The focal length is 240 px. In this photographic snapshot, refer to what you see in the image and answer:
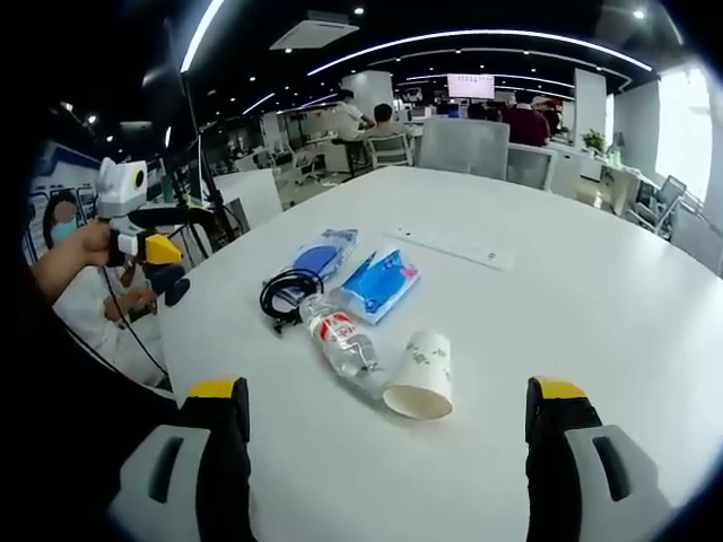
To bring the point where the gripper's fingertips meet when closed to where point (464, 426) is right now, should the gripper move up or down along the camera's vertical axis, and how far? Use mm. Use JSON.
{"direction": "down", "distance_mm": 116}

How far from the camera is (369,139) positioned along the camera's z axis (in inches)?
95.06

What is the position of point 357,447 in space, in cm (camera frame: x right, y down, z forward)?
(-2.8, 19.2, 21.7)

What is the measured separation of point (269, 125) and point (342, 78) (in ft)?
6.793

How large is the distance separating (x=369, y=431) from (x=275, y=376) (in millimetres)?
159

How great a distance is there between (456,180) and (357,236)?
0.551 m

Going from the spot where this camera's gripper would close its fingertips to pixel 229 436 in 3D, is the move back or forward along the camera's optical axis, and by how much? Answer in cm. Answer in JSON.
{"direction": "back", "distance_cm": 7.2}

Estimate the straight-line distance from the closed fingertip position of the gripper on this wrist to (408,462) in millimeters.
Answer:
161

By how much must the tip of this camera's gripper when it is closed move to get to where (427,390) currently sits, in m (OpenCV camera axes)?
(0.030, 0.050, 0.072)

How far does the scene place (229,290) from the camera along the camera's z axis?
18.69 inches

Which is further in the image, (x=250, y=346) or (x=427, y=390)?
(x=250, y=346)

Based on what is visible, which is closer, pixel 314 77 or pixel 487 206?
pixel 487 206

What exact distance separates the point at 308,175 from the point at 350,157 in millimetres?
1218

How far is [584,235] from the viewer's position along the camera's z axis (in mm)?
488

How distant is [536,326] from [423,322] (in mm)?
180

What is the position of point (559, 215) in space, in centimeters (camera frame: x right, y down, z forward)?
(55.5, -18.9, 58.7)

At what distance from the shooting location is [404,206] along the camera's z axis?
0.702 metres

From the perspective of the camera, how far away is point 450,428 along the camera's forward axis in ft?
0.732

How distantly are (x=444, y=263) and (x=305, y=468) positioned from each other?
412mm

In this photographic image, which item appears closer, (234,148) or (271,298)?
(271,298)

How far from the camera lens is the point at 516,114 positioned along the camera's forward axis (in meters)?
1.718

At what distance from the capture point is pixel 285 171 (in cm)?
416.7

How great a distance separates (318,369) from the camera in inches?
12.04

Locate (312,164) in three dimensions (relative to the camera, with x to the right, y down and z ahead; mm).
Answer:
(-1370, -2177, 4212)

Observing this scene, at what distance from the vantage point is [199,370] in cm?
30.4

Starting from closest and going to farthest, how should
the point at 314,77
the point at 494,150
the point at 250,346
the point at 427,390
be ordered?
the point at 427,390 → the point at 250,346 → the point at 494,150 → the point at 314,77

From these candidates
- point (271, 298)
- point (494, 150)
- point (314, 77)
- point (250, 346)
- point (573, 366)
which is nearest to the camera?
point (573, 366)
